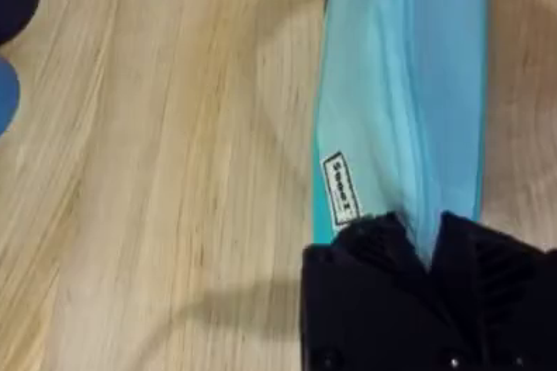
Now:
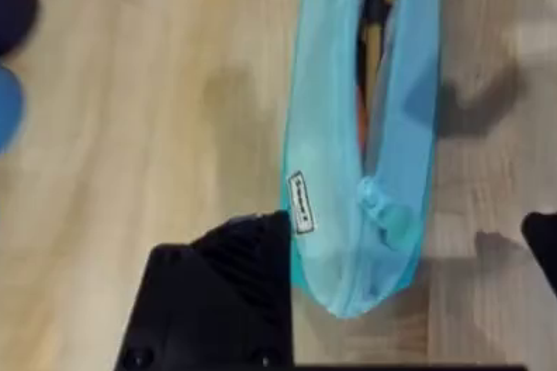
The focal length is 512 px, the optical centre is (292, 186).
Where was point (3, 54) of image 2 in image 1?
[1, 43]
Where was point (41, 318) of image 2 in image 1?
[25, 333]
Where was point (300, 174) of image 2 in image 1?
[339, 156]
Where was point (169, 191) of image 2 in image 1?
[176, 188]
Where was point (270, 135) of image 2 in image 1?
[292, 126]
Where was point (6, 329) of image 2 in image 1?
out of view
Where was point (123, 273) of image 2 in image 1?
[121, 281]
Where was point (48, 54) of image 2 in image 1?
[45, 40]
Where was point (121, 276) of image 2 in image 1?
[120, 284]
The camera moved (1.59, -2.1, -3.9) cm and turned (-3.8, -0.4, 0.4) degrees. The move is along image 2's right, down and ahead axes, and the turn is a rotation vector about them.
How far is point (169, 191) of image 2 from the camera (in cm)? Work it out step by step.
In image 1: (176, 188)
Lens distortion: small
Corrected for the turn = (176, 188) rotated by (3.8, 0.4, -0.4) degrees = (179, 155)
Shift in y = 155 − 191 = -36 px
Pixels from centre = 155 − 186 = -31 px
Depth = (focal length × move down − pixels from centre × move ahead) ÷ shift = (512 × (-2.1) − (-31) × (-3.9)) ÷ (-36) = (-1075.2 − 120.9) ÷ (-36) = -1196.1 ÷ (-36) = 33.2 cm
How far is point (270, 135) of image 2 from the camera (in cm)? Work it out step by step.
In image 1: (292, 126)
Lens distortion: small
Corrected for the turn = (292, 126) rotated by (3.8, 0.4, -0.4) degrees = (295, 91)
Shift in y = 91 − 135 = -44 px
Pixels from centre = 91 − 186 = -95 px
Depth = (focal length × move down − pixels from centre × move ahead) ÷ shift = (512 × (-2.1) − (-95) × (-3.9)) ÷ (-44) = (-1075.2 − 370.5) ÷ (-44) = -1445.7 ÷ (-44) = 32.9 cm
